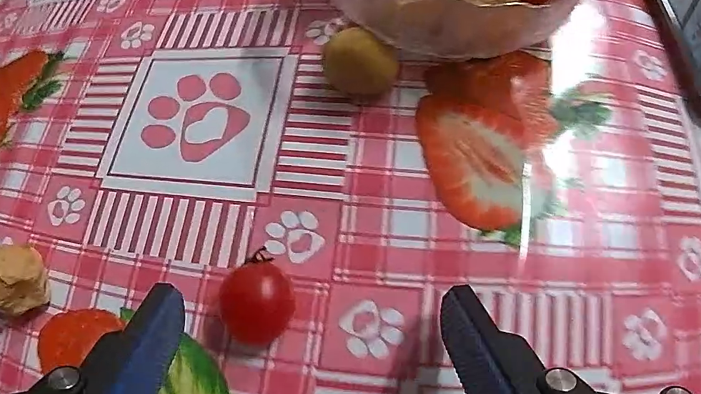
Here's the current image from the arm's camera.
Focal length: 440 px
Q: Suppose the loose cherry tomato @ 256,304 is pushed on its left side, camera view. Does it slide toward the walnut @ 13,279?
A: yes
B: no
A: B
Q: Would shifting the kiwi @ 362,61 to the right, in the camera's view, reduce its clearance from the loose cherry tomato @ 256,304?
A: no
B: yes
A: A
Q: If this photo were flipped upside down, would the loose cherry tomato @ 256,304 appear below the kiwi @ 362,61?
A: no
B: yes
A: A
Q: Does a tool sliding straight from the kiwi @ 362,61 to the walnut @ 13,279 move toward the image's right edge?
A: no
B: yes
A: A
